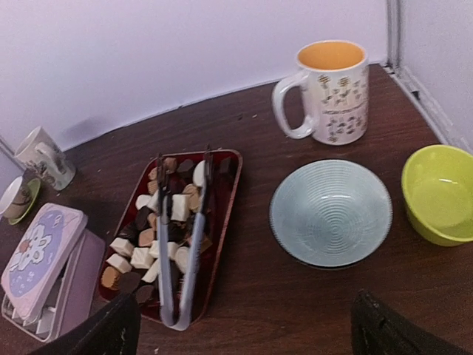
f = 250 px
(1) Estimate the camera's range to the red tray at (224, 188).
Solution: about 0.331 m
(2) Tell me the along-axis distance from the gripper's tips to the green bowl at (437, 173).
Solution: about 0.149 m
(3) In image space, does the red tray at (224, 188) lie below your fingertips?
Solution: no
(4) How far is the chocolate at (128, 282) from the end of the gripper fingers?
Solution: about 0.233 m
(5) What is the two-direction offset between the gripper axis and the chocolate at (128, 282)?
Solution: 0.137 m left and 0.138 m down
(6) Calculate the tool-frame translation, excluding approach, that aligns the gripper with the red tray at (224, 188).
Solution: 0.024 m left and 0.061 m down
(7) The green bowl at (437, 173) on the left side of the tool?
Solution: no
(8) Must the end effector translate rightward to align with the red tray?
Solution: no
